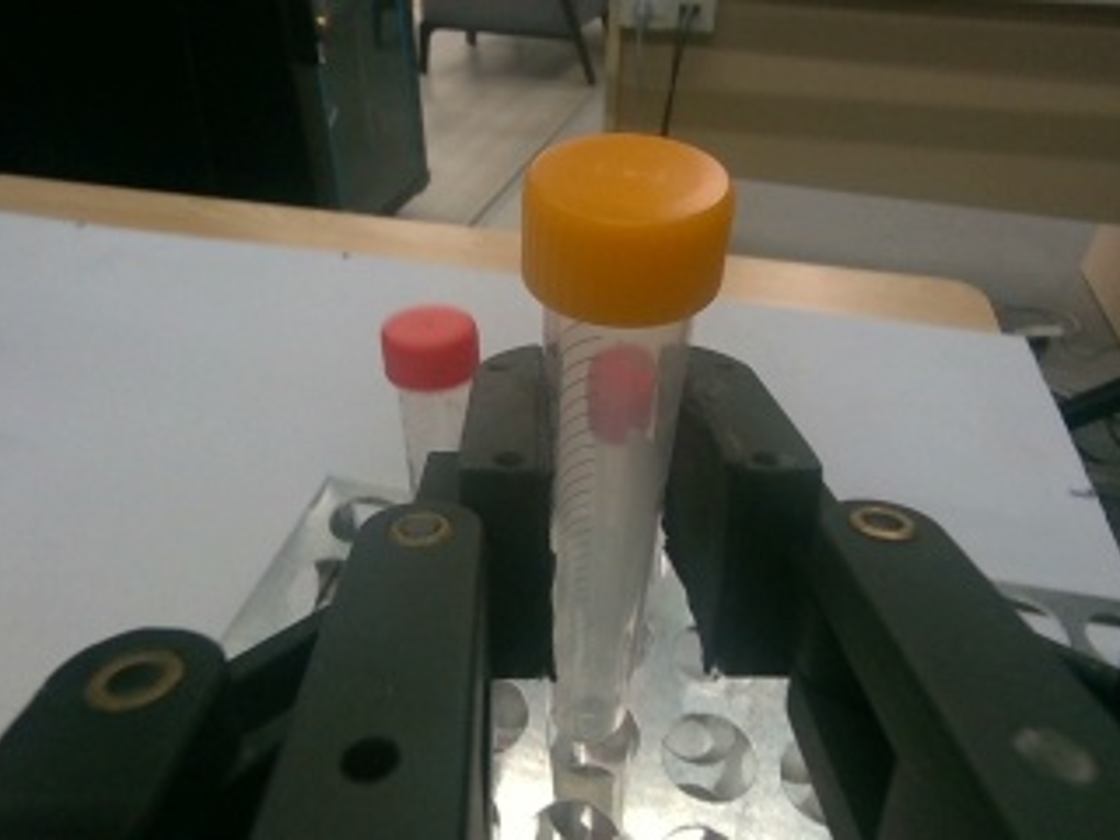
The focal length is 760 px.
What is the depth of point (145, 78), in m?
1.258
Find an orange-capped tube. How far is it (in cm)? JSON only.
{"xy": [628, 194], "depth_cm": 6.4}
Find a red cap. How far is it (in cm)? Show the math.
Position in the image: (432, 344)
Endpoints: (383, 348), (477, 348)
Apparent size = 477 - 383 = 94 px
Real size: about 2.0 cm
Depth = focal length * real size / apparent size = 760 * 2.0 / 94 = 16.2 cm
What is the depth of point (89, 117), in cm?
119.7
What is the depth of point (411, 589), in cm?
6.4
